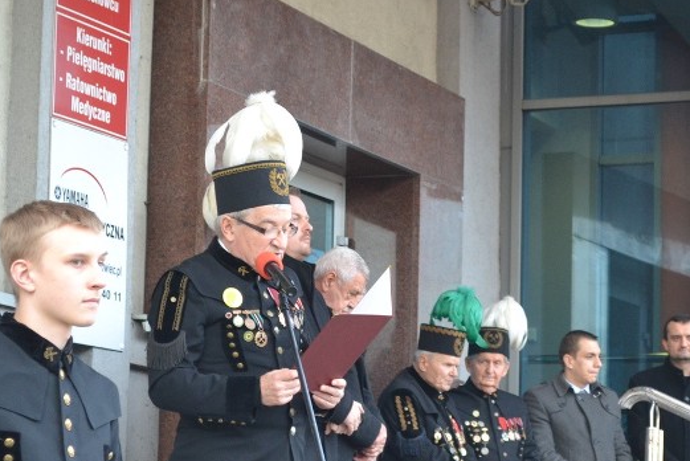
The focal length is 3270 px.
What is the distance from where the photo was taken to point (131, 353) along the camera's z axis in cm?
1092

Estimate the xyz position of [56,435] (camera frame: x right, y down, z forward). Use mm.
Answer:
(-512, 363, 5816)

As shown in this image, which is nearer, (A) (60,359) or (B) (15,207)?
(A) (60,359)

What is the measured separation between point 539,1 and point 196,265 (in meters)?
9.75

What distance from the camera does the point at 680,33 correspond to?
17.2 metres

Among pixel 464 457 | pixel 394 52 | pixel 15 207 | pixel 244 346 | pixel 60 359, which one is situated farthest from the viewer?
pixel 394 52

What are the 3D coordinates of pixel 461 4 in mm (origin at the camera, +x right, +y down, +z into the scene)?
(578, -1119, 16223)

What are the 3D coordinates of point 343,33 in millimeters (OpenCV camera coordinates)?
(-6, -856, 14263)

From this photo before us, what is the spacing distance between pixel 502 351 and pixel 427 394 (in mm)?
1164

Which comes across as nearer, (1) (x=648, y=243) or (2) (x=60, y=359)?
(2) (x=60, y=359)

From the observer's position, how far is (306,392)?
7.28 meters

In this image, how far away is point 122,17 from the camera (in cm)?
1093

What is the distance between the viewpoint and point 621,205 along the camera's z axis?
56.6 ft

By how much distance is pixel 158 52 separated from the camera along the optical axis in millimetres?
11519

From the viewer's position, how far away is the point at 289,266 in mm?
9670

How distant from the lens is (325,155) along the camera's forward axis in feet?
46.2

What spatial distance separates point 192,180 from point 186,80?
0.37 m

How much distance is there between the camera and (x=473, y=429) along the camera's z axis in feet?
43.6

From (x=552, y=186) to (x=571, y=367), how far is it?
9.02 feet

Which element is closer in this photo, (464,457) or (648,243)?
(464,457)

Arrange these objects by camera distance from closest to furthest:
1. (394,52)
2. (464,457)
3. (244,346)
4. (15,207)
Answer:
(244,346), (15,207), (464,457), (394,52)

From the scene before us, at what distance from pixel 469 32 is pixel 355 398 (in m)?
6.64

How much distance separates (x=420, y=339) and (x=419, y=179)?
188cm
